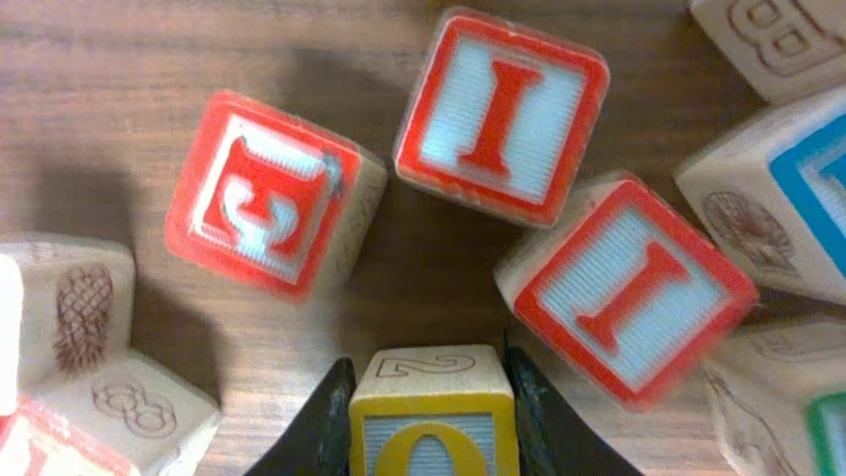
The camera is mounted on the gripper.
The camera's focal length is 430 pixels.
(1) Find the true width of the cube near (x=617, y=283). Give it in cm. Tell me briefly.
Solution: To fit around the cube near (x=617, y=283), the fingers should spread 3.1 cm.
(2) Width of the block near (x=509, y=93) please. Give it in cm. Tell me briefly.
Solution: A gripper closing on the block near (x=509, y=93) needs an opening of about 3.0 cm.
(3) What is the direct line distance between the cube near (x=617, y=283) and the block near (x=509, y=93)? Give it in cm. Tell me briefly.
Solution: The estimated distance from the block near (x=509, y=93) to the cube near (x=617, y=283) is 3.6 cm.
